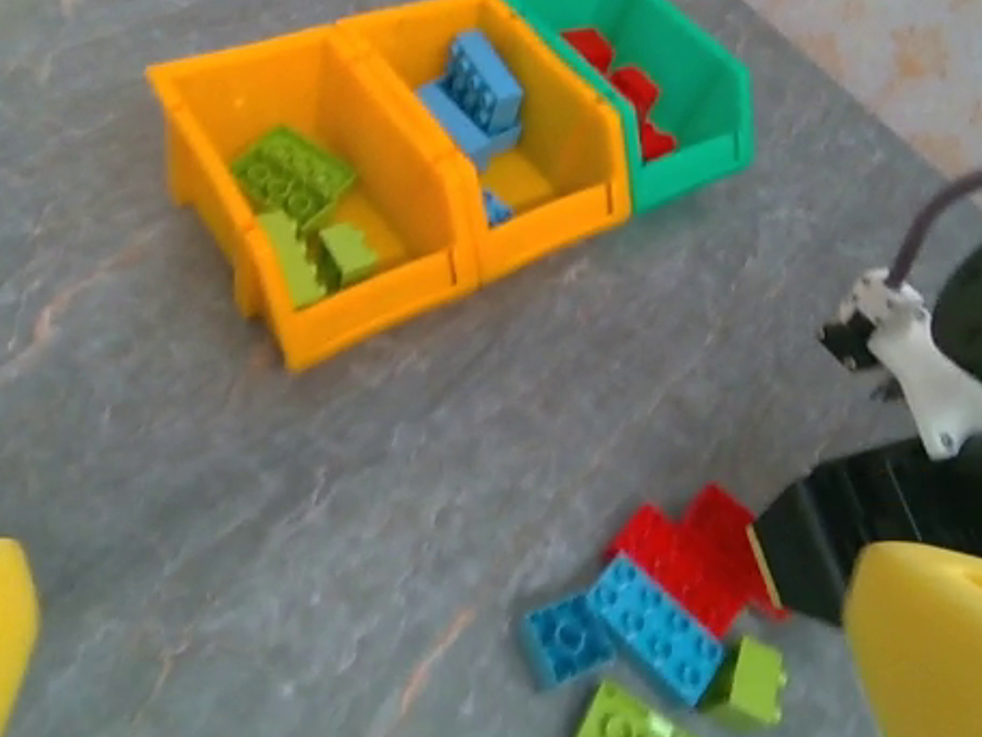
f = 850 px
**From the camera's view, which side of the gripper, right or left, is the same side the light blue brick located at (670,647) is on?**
right

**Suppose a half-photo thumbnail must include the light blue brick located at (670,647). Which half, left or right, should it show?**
right

